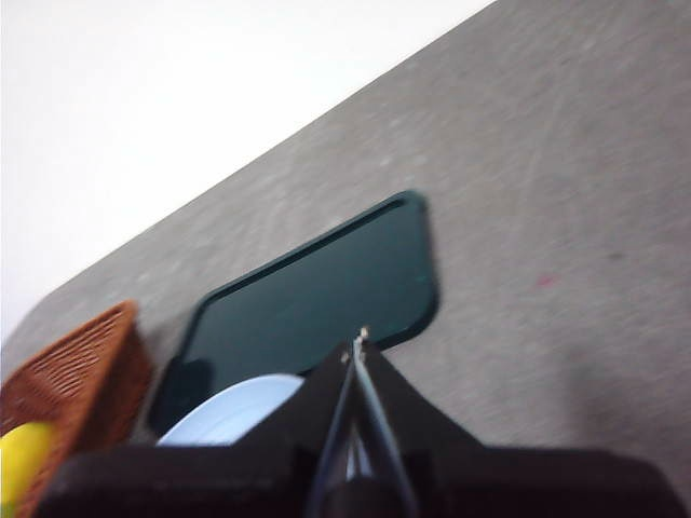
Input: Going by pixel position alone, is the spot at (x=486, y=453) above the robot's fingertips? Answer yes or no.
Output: No.
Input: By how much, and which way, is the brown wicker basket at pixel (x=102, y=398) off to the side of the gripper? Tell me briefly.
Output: 7.9 inches to the left, approximately.
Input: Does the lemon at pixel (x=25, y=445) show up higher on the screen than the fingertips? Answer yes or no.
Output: No.
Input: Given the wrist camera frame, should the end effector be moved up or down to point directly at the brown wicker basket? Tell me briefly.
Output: Down, in the image.
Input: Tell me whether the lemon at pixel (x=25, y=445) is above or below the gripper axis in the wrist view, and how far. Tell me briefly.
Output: 8.2 inches down.
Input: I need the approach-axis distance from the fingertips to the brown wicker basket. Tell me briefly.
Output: Close to 8.5 inches.
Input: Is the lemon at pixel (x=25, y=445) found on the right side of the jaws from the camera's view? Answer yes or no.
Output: No
